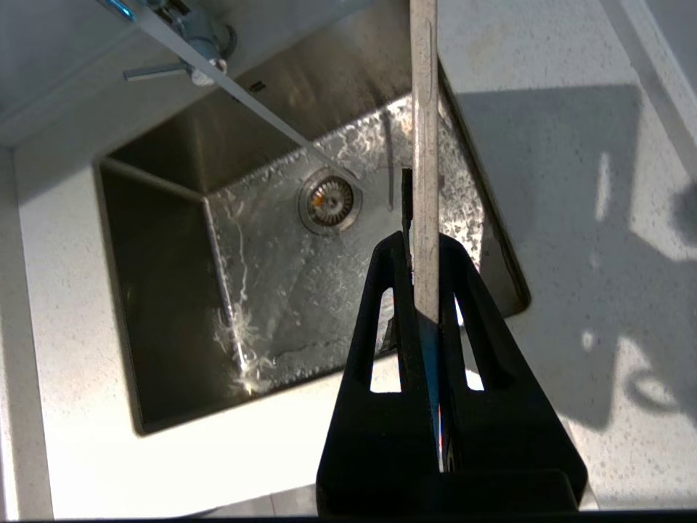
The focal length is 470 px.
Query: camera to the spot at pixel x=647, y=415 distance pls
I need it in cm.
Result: 37.4 cm
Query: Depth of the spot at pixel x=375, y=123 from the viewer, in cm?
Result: 81.3 cm
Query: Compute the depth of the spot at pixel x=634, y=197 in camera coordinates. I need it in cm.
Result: 40.3 cm
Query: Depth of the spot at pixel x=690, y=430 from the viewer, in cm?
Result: 36.1 cm
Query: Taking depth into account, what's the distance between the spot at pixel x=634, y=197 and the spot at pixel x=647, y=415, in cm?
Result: 18.9 cm
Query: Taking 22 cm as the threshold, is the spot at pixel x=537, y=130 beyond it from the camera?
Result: yes
